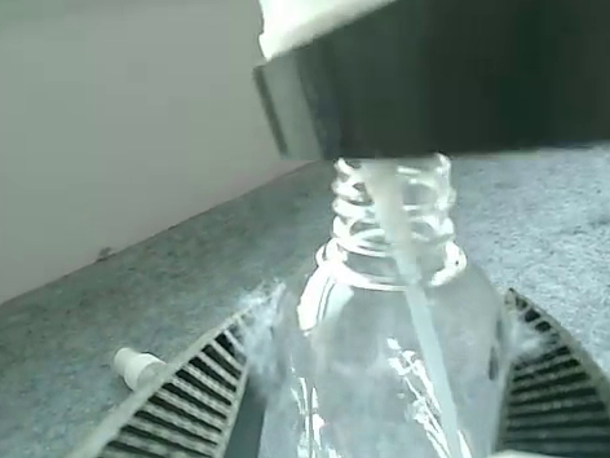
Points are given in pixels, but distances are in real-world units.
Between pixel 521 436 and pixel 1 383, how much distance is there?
365 millimetres

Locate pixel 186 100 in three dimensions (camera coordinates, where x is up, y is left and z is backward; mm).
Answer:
(117, 107, -530)

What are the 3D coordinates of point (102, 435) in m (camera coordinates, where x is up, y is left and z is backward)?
(-0.032, 0.031, -0.091)

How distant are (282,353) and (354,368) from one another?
0.050ft

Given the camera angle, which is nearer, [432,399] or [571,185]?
[432,399]

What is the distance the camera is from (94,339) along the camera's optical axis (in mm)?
402

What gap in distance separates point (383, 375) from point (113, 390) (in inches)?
11.11

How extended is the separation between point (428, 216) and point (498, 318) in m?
0.024

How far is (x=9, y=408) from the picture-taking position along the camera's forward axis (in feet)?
1.149

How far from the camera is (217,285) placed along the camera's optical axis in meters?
0.443

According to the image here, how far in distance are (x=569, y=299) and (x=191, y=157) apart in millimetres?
347

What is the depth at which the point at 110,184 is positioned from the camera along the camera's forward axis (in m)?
0.503

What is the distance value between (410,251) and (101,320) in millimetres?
361

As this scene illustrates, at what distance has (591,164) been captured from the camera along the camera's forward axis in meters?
0.554

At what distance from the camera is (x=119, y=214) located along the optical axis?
51.6cm

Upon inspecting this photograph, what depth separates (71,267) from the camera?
1.639 feet

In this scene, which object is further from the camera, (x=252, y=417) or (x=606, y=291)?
(x=606, y=291)

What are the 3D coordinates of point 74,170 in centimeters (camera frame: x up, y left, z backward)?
(4.8, 18.8, -47.9)

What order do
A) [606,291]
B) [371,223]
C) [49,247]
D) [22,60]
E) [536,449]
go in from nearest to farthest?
1. [536,449]
2. [371,223]
3. [606,291]
4. [22,60]
5. [49,247]

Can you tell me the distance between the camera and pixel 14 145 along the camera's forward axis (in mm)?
444

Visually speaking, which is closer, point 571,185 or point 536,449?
point 536,449

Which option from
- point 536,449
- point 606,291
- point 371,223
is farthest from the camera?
point 606,291

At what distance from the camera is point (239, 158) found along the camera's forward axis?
0.586m
